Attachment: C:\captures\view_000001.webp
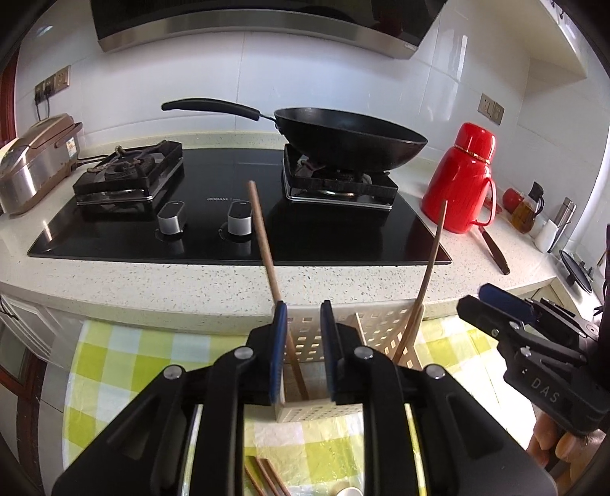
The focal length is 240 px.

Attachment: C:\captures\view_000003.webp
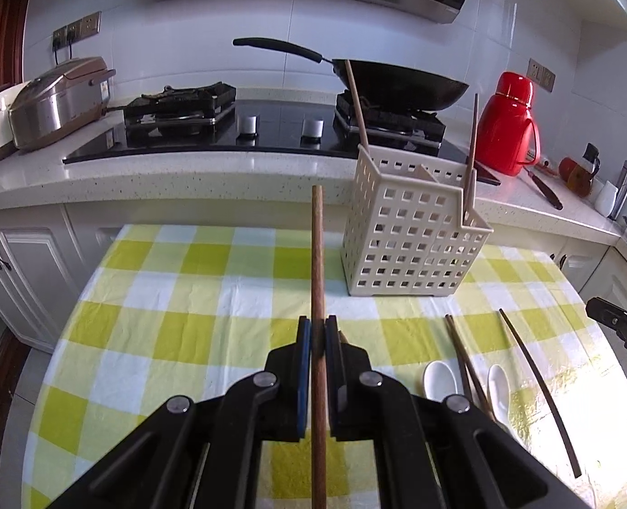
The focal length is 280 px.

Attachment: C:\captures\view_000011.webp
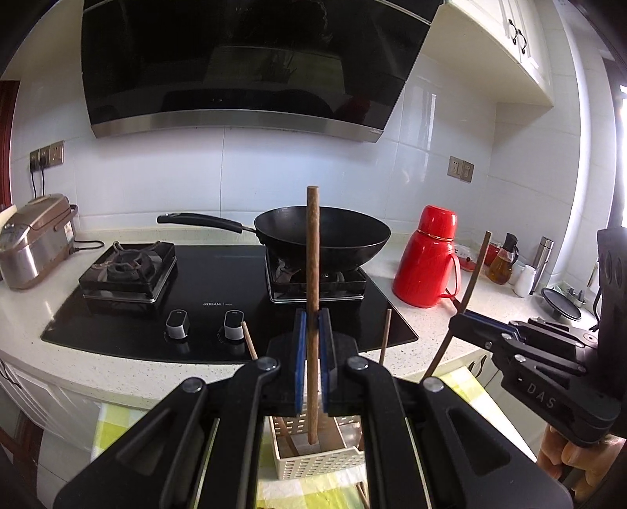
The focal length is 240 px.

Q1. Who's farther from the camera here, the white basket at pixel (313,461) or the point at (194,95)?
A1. the point at (194,95)

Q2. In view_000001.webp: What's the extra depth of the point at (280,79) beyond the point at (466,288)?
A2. 23.9 cm

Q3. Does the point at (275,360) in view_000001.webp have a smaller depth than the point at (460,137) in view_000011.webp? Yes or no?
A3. yes

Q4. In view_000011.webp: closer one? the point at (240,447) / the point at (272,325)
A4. the point at (240,447)

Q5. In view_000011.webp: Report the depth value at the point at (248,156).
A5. 69.5 cm

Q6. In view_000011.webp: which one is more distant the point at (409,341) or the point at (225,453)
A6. the point at (409,341)

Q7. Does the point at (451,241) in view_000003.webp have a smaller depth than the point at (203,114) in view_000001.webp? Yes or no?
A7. yes

